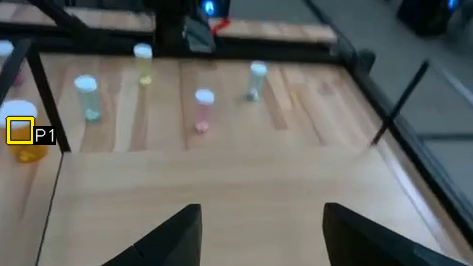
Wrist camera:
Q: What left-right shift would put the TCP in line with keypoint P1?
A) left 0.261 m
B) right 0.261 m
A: A
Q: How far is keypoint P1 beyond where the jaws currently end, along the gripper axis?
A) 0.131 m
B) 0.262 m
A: B
